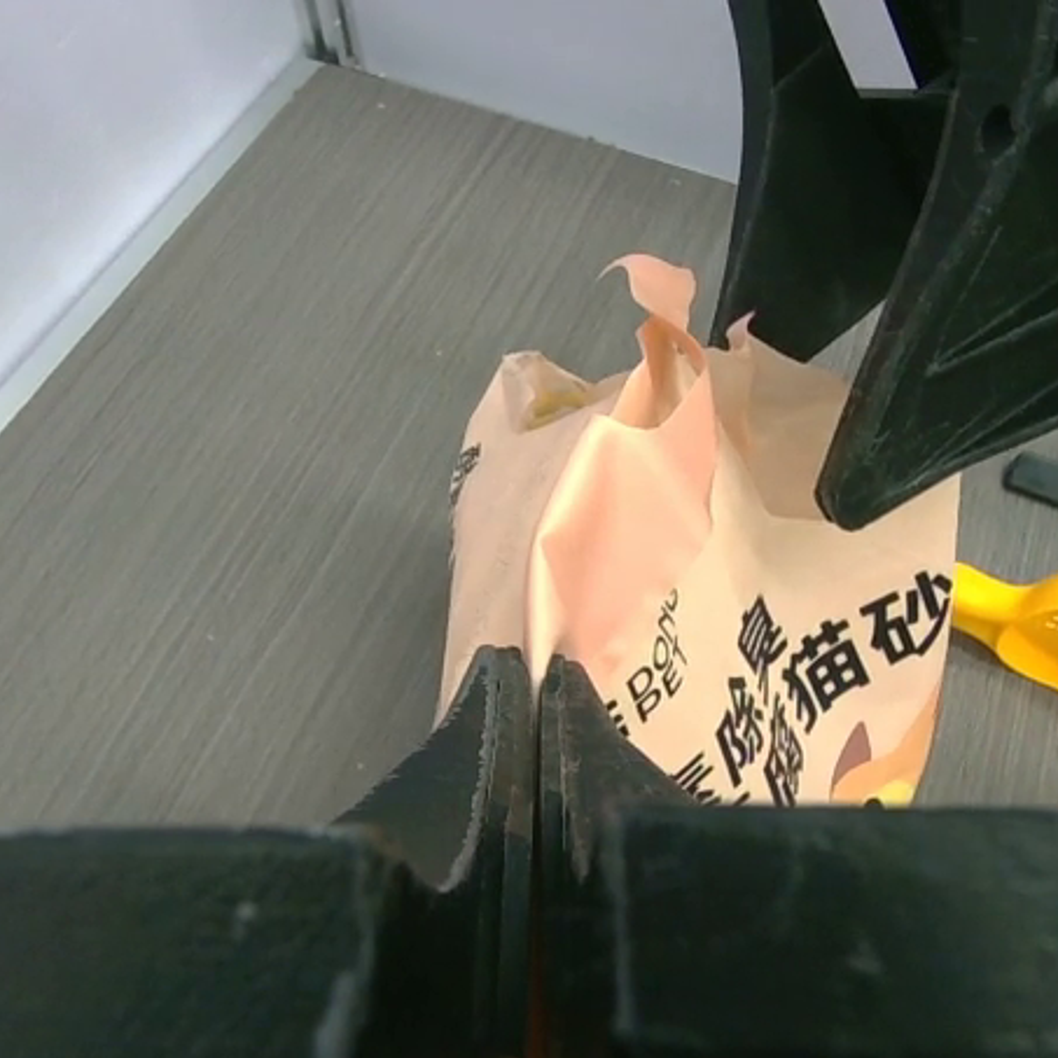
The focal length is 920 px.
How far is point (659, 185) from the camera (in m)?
0.58
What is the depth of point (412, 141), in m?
0.60
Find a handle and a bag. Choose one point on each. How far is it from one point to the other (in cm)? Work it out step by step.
Handle: at (984, 601), depth ≈ 40.6 cm
Bag: at (641, 536), depth ≈ 16.9 cm
Offset across the image ≈ 17.7 cm
Depth offset = 40.6 − 16.9 = 23.7 cm
Straight-line distance = √(offset across the image² + depth offset²) = √(17.7² + 23.7²) = 29.6 cm
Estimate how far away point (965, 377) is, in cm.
18.7
